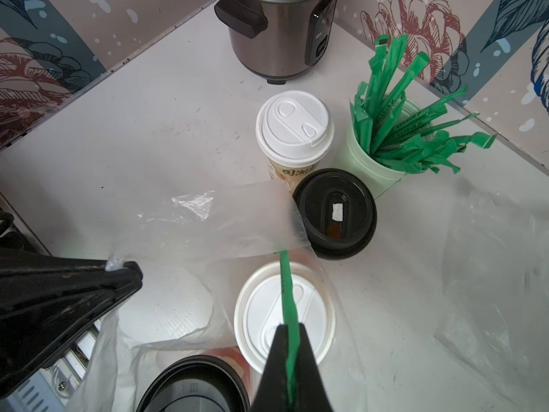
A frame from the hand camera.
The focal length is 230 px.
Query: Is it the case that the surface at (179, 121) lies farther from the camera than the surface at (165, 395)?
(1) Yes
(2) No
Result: (1)
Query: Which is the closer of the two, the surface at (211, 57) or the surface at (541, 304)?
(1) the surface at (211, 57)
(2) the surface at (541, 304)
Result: (2)
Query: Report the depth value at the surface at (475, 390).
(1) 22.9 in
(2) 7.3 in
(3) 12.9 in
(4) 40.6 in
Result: (3)
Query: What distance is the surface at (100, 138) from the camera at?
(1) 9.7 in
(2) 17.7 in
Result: (2)
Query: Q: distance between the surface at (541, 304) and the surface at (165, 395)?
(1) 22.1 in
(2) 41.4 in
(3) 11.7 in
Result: (1)
